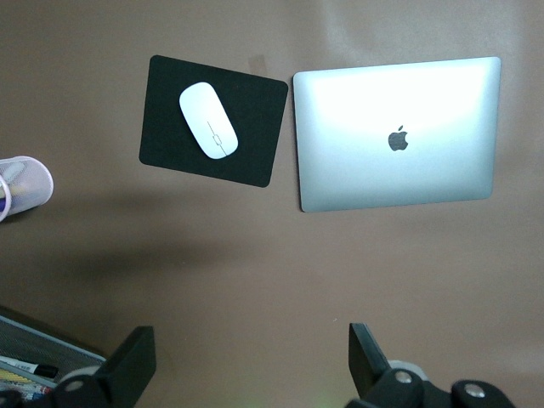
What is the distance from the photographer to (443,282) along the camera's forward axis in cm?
55.9

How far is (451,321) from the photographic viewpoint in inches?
22.71

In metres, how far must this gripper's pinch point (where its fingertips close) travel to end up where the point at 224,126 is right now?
0.372

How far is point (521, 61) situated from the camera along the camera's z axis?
47.5cm

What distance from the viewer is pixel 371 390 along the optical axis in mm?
101

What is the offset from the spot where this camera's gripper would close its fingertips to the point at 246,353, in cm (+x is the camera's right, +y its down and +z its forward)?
(-4.1, 20.1, 42.9)

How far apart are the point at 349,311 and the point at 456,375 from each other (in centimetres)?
24.5

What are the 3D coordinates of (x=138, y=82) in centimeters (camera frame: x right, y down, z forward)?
(-20.2, -18.6, 48.4)

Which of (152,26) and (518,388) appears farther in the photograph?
(518,388)

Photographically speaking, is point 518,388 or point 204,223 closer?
point 204,223

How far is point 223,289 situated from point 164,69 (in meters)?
0.360

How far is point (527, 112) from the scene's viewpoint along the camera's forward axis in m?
0.491

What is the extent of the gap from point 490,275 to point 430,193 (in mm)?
188

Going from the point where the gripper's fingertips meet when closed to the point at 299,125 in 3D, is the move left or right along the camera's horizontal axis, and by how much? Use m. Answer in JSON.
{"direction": "right", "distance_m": 0.048}

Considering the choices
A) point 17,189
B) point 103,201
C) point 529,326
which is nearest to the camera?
point 17,189

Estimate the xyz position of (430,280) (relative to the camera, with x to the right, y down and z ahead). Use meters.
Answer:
(0.265, 0.125, 0.558)

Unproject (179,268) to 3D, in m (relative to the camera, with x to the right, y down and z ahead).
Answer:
(-0.160, 0.102, 0.555)

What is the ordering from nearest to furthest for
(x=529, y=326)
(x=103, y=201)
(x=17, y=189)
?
(x=17, y=189) → (x=103, y=201) → (x=529, y=326)

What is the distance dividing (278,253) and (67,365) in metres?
0.410

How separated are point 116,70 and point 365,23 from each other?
36.5 centimetres

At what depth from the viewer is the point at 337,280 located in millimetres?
559

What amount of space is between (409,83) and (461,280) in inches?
13.34

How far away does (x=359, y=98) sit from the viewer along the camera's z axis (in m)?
0.484

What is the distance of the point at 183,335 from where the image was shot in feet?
1.918

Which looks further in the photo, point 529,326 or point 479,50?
point 529,326

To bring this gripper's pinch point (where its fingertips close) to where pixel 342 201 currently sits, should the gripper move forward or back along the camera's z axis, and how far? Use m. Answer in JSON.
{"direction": "forward", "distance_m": 0.358}

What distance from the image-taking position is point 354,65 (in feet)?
1.569
